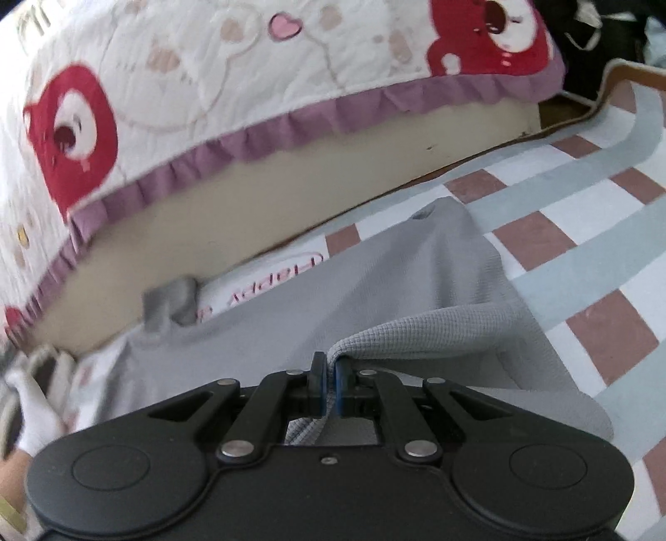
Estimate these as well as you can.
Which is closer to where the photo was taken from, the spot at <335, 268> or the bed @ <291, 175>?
the spot at <335, 268>

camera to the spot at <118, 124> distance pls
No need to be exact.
approximately 30cm

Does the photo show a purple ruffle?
yes

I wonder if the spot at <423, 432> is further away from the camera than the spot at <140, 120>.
no

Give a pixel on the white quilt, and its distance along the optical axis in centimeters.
<250, 63>, 28cm

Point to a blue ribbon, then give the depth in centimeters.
I don't see the blue ribbon anywhere in the frame.

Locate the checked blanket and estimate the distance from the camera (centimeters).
<591, 233>, 23cm

